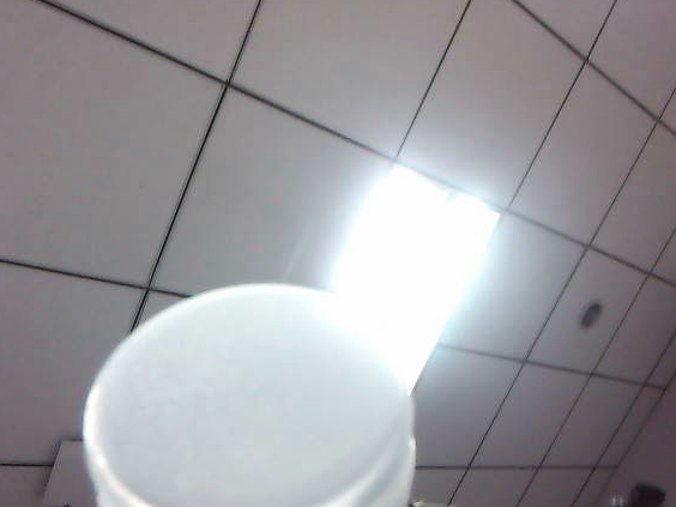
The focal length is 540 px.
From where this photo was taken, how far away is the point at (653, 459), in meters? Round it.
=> 3.40
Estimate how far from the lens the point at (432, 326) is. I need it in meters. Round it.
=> 2.16
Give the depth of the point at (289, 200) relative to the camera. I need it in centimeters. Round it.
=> 162
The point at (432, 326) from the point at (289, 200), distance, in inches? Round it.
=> 34
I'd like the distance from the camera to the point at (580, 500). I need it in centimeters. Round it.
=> 353
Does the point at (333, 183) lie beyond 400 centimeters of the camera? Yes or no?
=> No
